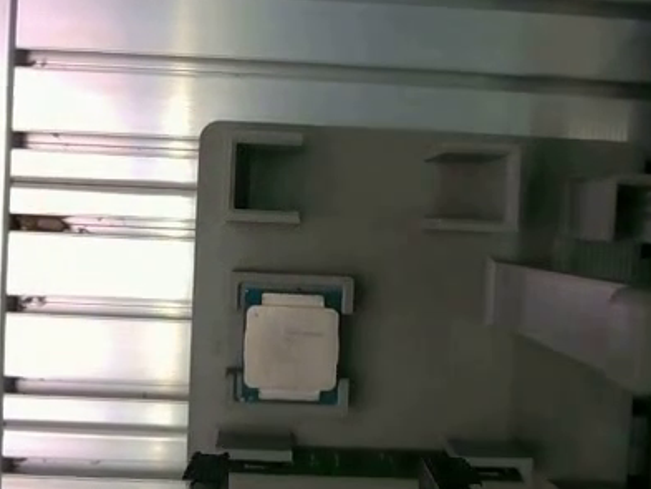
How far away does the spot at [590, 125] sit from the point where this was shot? 32.8 cm.
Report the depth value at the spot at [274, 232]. 31.2 cm.
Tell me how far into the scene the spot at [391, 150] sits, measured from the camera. 31.5 cm.
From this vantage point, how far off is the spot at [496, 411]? 32.7 cm.
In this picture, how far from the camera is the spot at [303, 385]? 30.2 cm.
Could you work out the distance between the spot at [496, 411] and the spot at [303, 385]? 9.8 cm.
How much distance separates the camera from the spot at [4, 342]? 31.1 cm.
